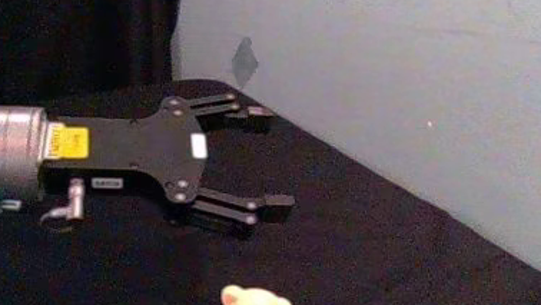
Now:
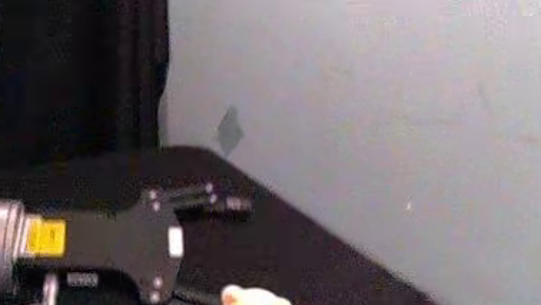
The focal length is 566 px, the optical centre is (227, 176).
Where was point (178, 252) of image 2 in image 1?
[201, 156]
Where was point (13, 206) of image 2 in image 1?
[35, 112]
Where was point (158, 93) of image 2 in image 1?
[170, 32]
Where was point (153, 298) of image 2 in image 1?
[179, 197]
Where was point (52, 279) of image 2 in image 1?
[77, 183]
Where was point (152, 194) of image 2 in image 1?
[173, 101]
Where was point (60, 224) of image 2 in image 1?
[83, 129]
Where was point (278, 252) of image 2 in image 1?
[296, 176]
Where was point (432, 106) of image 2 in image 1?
[455, 18]
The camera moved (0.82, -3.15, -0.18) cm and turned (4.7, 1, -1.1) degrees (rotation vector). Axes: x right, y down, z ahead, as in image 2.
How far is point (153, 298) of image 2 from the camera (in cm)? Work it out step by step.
In image 1: (179, 197)
Lens distortion: small
With the camera's turn undone = (179, 197) rotated by (-4.7, -1, 1.1) degrees = (168, 243)
Shift in y = 243 − 298 = -55 px
Pixels from centre = 243 − 176 = 67 px
Depth = (focal length × move down − pixels from centre × move ahead) / shift = (566 × (-3.15) − 67 × (-0.18)) / (-55) = (-1782.9 − (-12.06)) / (-55) = -1770.84 / (-55) = 32.2 cm
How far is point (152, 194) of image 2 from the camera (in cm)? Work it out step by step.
In image 1: (173, 101)
Lens distortion: small
With the camera's turn undone = (173, 101) rotated by (-4.7, -1, 1.1) degrees = (164, 147)
Shift in y = 147 − 194 = -47 px
Pixels from centre = 147 − 176 = -29 px
Depth = (focal length × move down − pixels from centre × move ahead) / shift = (566 × (-3.15) − (-29) × (-0.18)) / (-47) = (-1782.9 − 5.22) / (-47) = -1788.12 / (-47) = 38.0 cm
